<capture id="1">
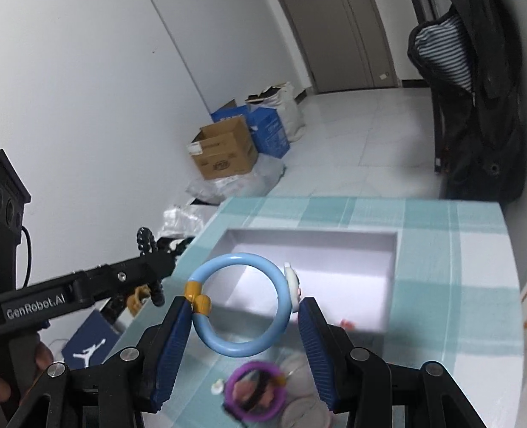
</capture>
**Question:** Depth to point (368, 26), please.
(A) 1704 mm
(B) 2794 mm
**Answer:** A

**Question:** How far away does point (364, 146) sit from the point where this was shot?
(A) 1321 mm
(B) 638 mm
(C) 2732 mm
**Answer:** A

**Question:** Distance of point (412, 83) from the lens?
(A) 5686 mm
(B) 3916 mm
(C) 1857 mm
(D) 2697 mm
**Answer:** C

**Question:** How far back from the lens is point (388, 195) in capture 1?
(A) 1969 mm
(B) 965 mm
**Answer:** B

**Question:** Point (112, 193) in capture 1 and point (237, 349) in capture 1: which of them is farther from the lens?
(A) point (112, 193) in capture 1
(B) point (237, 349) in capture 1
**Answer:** A

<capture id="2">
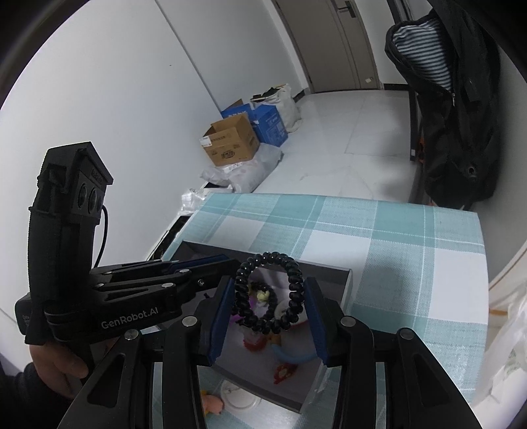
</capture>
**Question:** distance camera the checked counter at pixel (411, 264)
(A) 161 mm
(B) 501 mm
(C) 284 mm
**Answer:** A

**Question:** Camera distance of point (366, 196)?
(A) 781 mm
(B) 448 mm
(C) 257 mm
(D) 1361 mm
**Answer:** A

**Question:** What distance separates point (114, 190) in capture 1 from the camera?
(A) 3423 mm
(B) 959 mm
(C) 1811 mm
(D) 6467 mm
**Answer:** B

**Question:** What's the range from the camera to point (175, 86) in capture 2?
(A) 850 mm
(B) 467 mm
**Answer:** A

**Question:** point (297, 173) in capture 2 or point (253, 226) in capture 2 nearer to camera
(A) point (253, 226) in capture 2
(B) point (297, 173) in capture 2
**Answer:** A

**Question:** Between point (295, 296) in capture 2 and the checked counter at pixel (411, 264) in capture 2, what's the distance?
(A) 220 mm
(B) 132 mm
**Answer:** B

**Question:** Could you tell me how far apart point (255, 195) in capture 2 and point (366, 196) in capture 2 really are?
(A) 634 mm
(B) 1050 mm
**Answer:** A

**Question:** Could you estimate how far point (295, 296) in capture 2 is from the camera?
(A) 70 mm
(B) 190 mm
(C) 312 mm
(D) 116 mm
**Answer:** D

